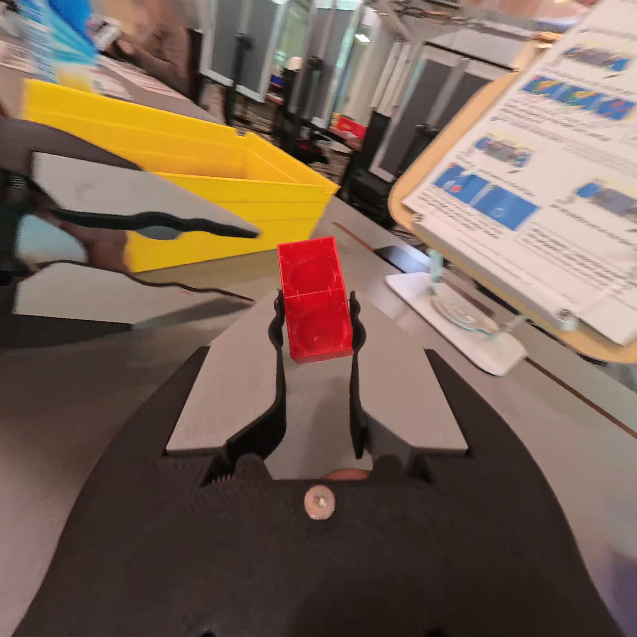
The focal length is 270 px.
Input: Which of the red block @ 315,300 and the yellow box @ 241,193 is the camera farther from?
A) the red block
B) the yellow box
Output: B
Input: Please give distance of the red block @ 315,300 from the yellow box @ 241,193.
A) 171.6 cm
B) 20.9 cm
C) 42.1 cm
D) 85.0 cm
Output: B
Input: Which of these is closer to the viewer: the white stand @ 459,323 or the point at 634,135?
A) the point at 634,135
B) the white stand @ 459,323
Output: A
